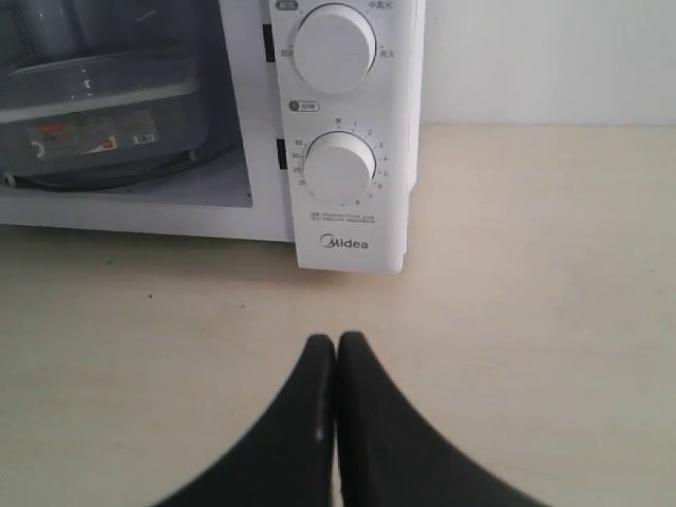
Operator: In a list sorted by decreasing x-coordinate, would an object exactly at the image centre come after or before the container at x=100, y=111? Answer in JSON.
Robot: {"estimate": "before"}
Operator: If the robot turns its camera a little to the right, does the container at x=100, y=111 move toward the middle of the view? Answer in JSON.
Robot: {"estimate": "no"}
